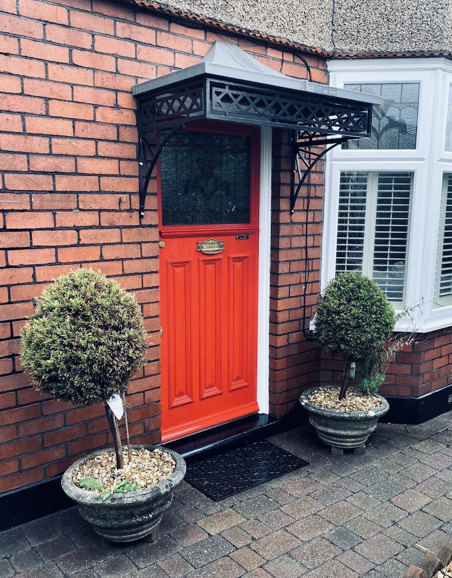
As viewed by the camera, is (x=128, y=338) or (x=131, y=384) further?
(x=131, y=384)

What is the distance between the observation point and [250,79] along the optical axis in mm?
2851

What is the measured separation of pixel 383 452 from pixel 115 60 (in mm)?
3567

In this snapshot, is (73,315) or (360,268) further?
(360,268)

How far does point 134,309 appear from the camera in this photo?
111 inches

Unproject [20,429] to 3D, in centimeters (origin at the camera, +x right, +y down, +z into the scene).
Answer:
(-124, 85, 302)

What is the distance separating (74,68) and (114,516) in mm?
2592

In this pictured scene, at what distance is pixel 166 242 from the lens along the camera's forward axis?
374cm

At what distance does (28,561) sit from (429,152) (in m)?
4.27

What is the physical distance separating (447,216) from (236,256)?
2.18 meters

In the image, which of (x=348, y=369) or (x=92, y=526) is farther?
(x=348, y=369)

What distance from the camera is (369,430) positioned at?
3.97m

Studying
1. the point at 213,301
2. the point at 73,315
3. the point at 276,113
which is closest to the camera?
the point at 73,315

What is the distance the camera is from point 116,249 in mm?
3309

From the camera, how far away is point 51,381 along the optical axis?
2.61 meters

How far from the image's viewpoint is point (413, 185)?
445 centimetres

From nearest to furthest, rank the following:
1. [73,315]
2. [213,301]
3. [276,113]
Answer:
[73,315] < [276,113] < [213,301]

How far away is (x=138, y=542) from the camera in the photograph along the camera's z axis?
2.98 meters

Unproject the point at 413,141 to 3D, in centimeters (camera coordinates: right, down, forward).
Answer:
(166, -131, 442)

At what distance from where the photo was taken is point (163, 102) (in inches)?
120

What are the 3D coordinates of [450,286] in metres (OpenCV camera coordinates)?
(2.27, -0.02, 5.05)

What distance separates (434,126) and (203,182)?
212 centimetres

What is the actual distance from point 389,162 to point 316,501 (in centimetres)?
291
